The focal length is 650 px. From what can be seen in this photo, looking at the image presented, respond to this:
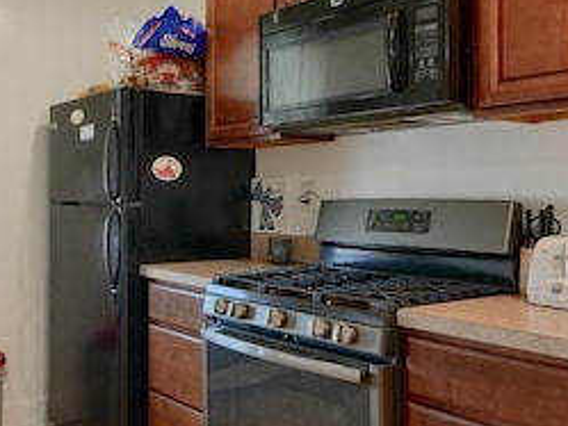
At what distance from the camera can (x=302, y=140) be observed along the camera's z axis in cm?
283

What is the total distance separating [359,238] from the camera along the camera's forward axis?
2.64 m

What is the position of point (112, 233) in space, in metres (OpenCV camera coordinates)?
(-0.74, 0.09, 2.73)

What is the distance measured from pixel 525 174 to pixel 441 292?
0.52m

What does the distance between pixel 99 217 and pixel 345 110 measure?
121 cm

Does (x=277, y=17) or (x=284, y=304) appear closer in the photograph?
(x=284, y=304)

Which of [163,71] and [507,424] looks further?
[163,71]

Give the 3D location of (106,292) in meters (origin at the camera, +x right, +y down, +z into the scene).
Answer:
(-0.79, 0.35, 2.79)

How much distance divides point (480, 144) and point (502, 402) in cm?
102

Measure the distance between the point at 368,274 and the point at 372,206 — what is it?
29 cm

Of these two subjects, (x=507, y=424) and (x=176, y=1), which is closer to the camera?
(x=507, y=424)

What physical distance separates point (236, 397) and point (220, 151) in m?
1.23

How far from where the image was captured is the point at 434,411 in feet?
5.93

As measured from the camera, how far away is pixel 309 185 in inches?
117

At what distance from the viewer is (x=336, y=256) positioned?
8.93 feet

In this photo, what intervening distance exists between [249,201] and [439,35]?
1.36 m

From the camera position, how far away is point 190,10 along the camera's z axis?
12.1 feet

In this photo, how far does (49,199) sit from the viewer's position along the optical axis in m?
3.31

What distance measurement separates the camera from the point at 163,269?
2658mm

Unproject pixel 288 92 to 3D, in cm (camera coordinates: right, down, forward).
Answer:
(0, -45, 246)

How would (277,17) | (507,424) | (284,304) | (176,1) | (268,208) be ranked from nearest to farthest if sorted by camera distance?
(507,424), (284,304), (277,17), (268,208), (176,1)

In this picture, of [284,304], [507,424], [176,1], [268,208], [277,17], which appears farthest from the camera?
[176,1]

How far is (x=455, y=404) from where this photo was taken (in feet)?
5.80
